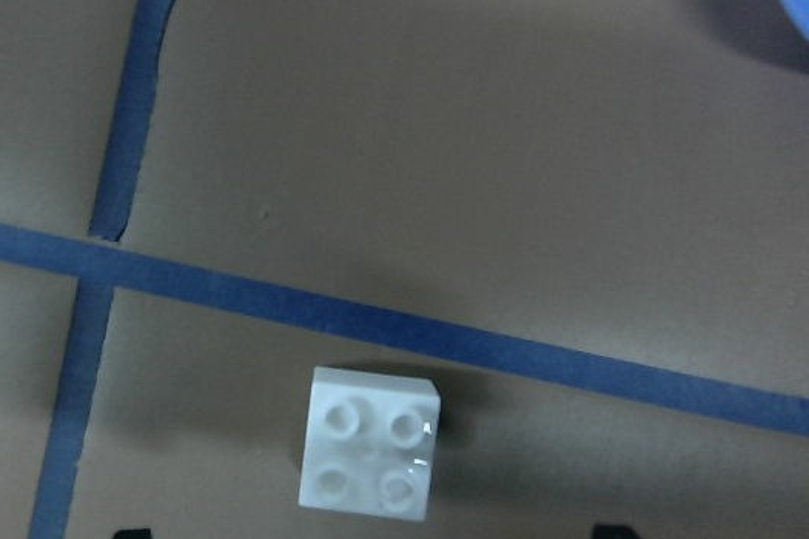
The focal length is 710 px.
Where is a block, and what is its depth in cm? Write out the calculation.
Location: (372, 424)
Endpoints: (361, 512), (378, 375)
Size in pixels = √((378 - 361)² + (512 - 375)²) = 138 px
Real size ≈ 3.4 cm
Depth = focal length · real size / size in pixels = 710 · 3.4 / 138 = 17.5 cm
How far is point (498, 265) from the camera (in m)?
0.191
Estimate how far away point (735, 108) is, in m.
0.185
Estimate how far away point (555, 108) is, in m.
0.187
